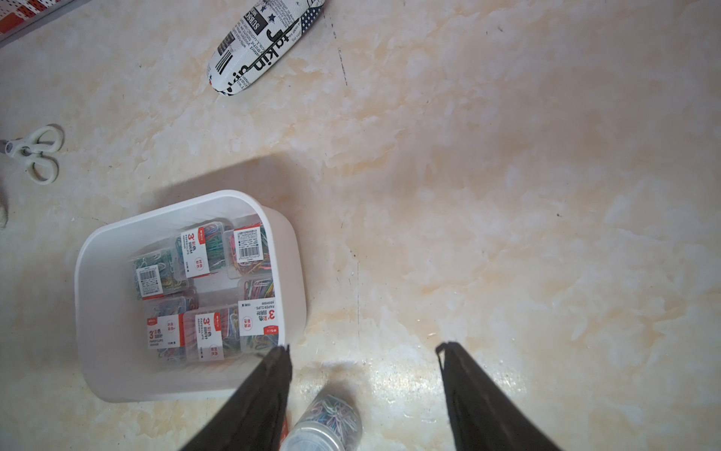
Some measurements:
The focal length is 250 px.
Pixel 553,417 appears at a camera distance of 212 millimeters.
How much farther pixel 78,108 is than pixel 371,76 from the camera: 115 millimeters.
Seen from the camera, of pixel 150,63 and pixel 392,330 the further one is pixel 150,63.
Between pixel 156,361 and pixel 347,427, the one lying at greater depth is pixel 156,361.
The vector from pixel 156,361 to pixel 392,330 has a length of 281 millimeters.
